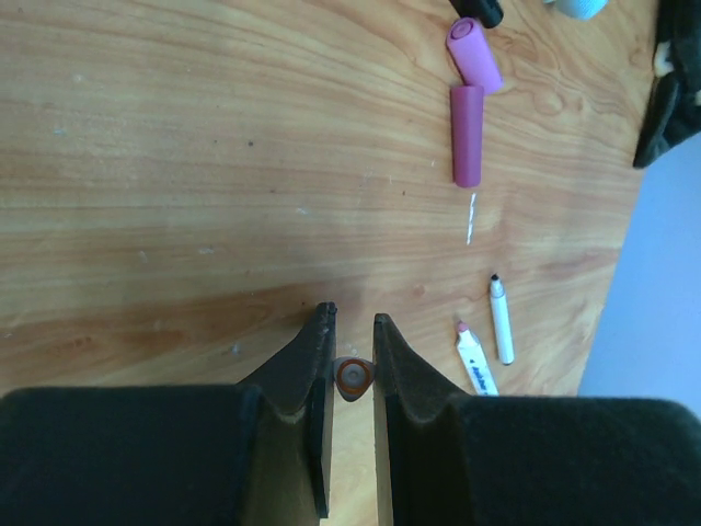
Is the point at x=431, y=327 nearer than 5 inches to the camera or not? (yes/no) No
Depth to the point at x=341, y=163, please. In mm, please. 138 millimetres.
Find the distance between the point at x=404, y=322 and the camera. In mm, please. Maybe 193 millimetres.
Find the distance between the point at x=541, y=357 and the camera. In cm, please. About 37.5 centimetres from the camera.
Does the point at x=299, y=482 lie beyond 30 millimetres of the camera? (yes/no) Yes
